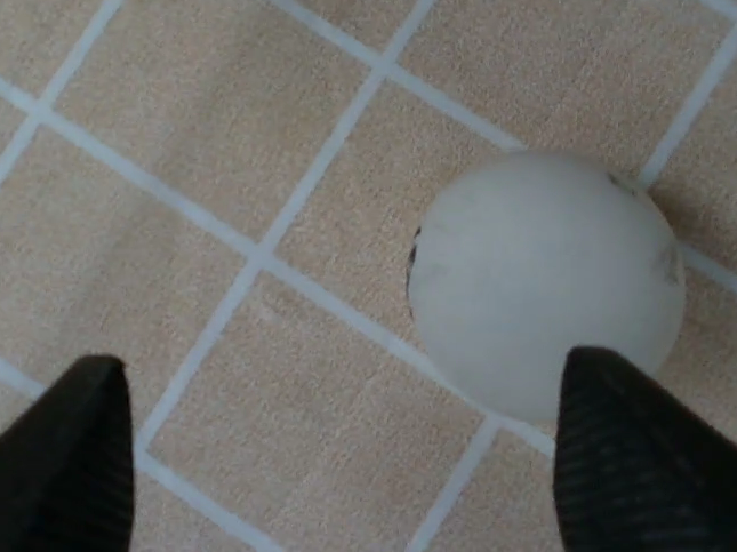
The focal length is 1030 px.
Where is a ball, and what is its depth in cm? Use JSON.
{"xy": [543, 258], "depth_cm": 14.1}
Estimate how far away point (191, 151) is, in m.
0.178
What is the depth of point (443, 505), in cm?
16.9
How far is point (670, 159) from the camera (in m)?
0.172
